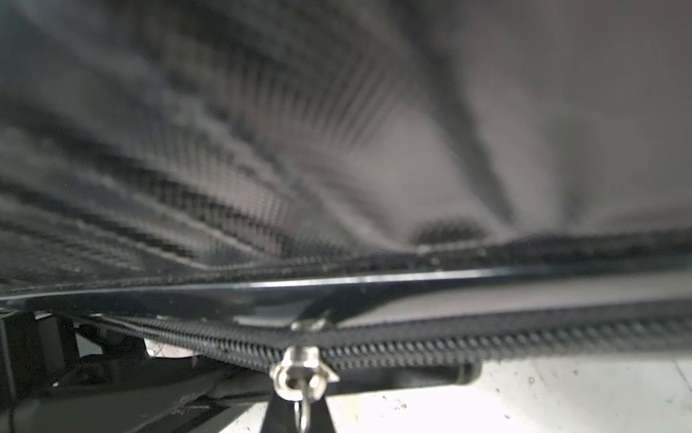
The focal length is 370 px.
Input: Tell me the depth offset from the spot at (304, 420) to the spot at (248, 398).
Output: 0.066 m.
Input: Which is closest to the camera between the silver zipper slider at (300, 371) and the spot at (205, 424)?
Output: The silver zipper slider at (300, 371).
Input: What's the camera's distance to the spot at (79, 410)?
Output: 0.109 m.
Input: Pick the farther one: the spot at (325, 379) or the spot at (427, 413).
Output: The spot at (427, 413).
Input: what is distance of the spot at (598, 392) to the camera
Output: 0.161 m.
